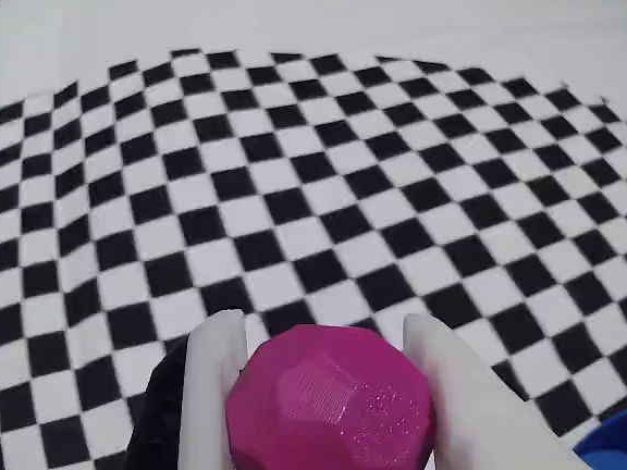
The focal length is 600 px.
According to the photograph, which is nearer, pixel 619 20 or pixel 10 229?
pixel 10 229

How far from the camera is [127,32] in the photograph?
0.378 m

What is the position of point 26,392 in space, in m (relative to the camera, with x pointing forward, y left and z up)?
(0.205, 0.117, -0.063)

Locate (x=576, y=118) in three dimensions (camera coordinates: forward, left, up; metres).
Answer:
(0.315, -0.152, 0.069)

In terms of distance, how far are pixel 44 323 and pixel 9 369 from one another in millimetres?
27

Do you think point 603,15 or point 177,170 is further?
point 603,15

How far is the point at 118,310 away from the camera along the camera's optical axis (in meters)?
0.230

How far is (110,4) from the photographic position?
1.353 ft

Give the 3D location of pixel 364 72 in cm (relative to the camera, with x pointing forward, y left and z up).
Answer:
(34.2, -2.9, 9.6)

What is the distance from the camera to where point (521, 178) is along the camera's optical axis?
0.919ft

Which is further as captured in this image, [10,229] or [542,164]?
[542,164]

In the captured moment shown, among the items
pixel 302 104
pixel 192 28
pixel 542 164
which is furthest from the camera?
pixel 192 28

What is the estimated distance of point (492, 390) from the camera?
8.4cm

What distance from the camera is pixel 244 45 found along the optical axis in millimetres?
360

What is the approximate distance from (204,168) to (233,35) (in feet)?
0.422

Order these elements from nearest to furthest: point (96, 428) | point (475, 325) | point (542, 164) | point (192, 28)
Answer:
point (96, 428) → point (475, 325) → point (542, 164) → point (192, 28)

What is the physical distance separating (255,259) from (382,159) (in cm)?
8.5

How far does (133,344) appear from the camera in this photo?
0.221m

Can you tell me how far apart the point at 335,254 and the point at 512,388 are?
0.093 m

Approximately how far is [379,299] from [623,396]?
0.360 ft

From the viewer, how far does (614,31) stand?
1.291ft

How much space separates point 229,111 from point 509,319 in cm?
18.0

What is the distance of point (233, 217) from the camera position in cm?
26.6
